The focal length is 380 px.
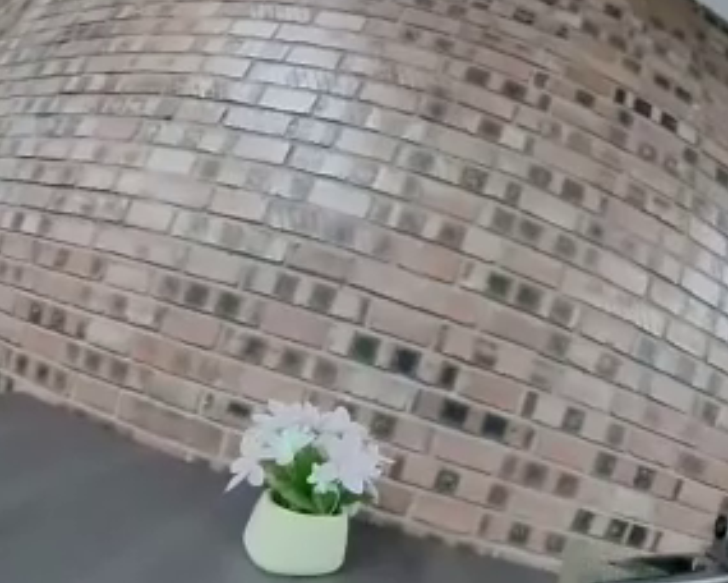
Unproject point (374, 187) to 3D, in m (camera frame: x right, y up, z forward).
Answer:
(0.017, 0.191, 0.743)

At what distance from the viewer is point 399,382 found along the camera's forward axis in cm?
65.5

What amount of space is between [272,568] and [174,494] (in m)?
0.220

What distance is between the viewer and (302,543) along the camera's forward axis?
37.5cm

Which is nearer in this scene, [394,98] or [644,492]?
[644,492]

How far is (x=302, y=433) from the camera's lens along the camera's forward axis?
1.331 feet

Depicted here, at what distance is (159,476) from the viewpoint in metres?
0.539

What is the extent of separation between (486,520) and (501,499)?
0.048 metres

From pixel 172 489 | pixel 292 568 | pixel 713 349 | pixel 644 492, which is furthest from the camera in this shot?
pixel 713 349

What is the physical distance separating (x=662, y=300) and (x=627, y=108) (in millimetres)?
442

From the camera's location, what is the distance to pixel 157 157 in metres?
0.807

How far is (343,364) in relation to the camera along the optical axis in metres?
0.670

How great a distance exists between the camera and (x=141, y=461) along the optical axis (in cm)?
57.7

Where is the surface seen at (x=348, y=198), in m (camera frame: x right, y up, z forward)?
(-0.029, 0.171, 0.742)

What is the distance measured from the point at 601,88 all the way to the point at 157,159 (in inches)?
37.02

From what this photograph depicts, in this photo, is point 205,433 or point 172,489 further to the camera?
point 205,433

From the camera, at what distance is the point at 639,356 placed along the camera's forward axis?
2.059 feet

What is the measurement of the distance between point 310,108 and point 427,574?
864mm

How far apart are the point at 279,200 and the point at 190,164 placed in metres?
0.215

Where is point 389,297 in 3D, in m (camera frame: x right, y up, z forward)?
(0.044, -0.010, 0.691)

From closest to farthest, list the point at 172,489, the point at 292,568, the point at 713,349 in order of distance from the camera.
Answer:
the point at 292,568, the point at 172,489, the point at 713,349

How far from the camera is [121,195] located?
79.6cm
